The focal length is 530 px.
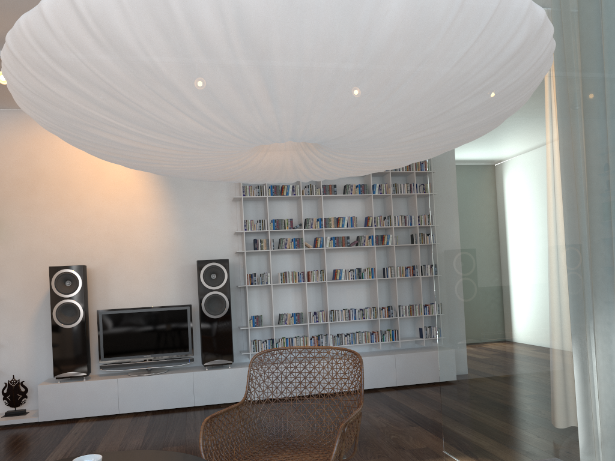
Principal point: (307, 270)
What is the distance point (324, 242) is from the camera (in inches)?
204

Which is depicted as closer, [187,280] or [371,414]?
[371,414]

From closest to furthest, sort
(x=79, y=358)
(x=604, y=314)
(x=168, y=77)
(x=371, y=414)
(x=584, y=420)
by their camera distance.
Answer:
1. (x=168, y=77)
2. (x=604, y=314)
3. (x=584, y=420)
4. (x=371, y=414)
5. (x=79, y=358)

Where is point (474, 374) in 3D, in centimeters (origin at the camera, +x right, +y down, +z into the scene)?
(89, 56, 285)

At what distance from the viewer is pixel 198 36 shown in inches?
37.2

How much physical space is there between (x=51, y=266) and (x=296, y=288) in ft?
7.52

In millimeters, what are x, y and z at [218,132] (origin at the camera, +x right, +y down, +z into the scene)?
(-212, -329, 1272)

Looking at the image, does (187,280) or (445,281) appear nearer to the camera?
(445,281)

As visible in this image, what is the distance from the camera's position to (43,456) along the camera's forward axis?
3578mm

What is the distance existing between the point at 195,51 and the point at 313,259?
443 cm

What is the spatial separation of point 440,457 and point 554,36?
2.29 meters

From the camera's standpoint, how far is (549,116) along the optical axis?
7.10 feet

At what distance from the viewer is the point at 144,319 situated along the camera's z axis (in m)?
4.84

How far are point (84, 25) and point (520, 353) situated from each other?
2177 millimetres

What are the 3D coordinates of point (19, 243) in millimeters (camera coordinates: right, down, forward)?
(-2608, -245, 4810)

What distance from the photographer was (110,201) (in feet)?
16.4

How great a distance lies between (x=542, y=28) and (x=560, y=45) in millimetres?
1116

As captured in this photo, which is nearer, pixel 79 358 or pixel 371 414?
pixel 371 414

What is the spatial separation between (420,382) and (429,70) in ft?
14.7

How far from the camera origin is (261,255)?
5.28 meters

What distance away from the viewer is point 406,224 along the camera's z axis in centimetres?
539

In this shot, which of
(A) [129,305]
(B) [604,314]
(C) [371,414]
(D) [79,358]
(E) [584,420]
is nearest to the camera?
(B) [604,314]

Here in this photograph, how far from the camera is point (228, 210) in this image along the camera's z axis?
5.22m
